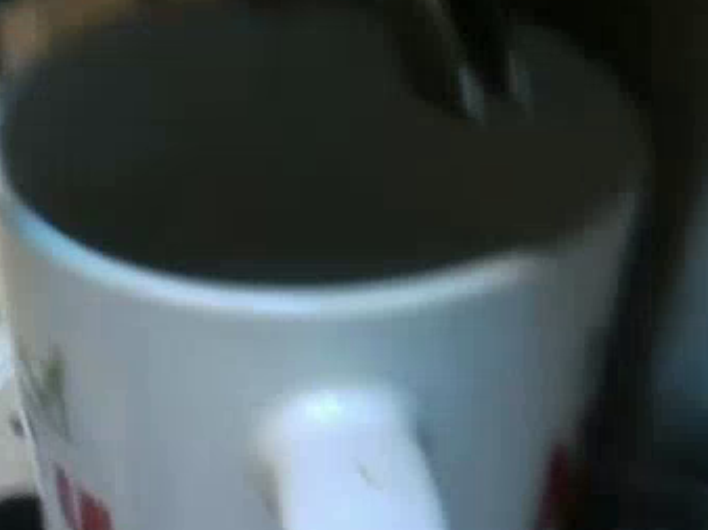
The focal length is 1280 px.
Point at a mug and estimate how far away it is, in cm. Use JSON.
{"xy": [290, 346], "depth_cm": 13.1}
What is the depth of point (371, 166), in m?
0.147
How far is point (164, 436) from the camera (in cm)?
14.3
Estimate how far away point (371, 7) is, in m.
0.152
